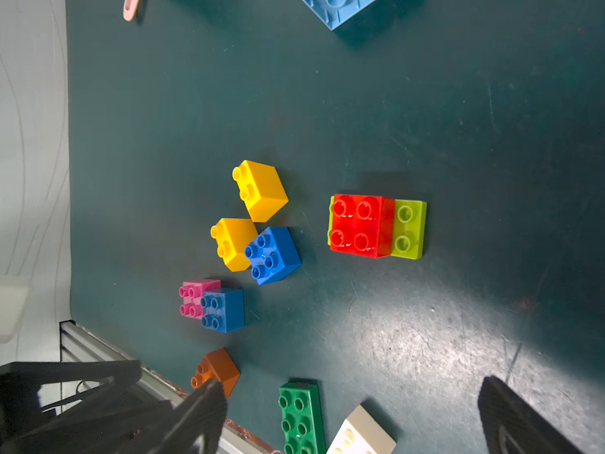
Along the horizontal axis of the image, is the red lego brick near x=363, y=215 left or right of the yellow brick near x=262, y=192?
A: left
B: right
B: right
Is a finger opening of 1.6 cm too small for the yellow brick near x=262, y=192?
A: No
B: Yes
B: Yes
Is a gripper opening of 7.7 cm too small to fit around the red lego brick near x=363, y=215?
A: Yes
B: No
B: No
